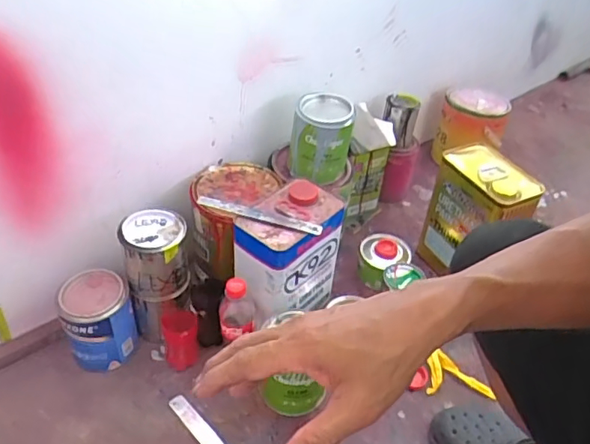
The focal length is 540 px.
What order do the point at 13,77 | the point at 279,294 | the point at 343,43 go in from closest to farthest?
1. the point at 13,77
2. the point at 279,294
3. the point at 343,43

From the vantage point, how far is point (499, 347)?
489mm

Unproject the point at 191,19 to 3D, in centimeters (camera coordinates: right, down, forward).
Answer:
(-11.8, -23.0, 61.7)

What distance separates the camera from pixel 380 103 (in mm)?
1245

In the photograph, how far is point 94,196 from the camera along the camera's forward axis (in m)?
0.912

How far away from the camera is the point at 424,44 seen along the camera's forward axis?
125.0cm

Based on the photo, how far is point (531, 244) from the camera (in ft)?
1.416

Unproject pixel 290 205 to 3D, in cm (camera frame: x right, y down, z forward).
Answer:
(-0.6, -2.5, 84.9)

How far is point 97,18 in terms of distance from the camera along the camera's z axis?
0.633 metres

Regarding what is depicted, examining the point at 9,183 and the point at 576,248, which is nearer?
the point at 576,248

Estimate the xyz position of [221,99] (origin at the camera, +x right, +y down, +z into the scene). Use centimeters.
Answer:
(-12.5, -20.8, 92.1)

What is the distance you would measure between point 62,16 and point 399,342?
0.564m

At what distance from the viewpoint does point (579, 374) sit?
1.558ft

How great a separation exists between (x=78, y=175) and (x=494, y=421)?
29.84 inches

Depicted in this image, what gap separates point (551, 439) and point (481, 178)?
0.585 metres

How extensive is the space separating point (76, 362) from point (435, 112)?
104.3cm

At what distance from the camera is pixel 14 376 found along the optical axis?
0.872m

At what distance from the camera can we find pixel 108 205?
944 mm

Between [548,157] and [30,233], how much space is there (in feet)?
4.577

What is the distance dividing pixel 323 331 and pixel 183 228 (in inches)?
20.20

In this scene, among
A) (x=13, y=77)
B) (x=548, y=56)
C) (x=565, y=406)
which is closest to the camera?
(x=565, y=406)

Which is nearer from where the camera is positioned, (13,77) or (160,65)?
(13,77)

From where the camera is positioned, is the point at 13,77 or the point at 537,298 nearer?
the point at 537,298
